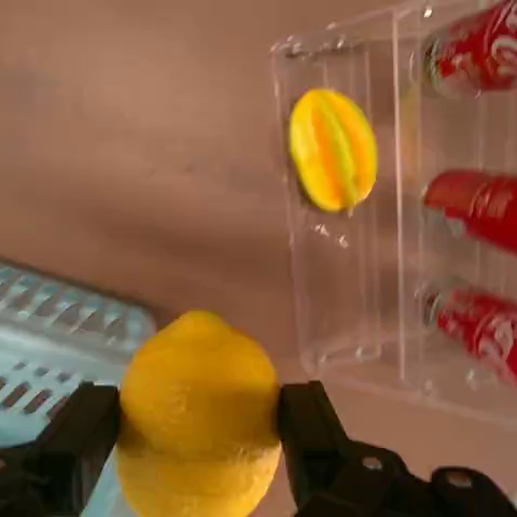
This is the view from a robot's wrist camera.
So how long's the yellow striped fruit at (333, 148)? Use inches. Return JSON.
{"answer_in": 4.0}

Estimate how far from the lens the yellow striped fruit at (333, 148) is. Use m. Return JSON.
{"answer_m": 0.336}

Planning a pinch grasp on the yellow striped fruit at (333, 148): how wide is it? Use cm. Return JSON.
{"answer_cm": 7.0}

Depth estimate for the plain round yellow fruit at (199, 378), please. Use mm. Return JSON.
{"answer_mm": 127}

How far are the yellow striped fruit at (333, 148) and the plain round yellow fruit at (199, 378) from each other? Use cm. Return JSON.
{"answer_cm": 26.2}

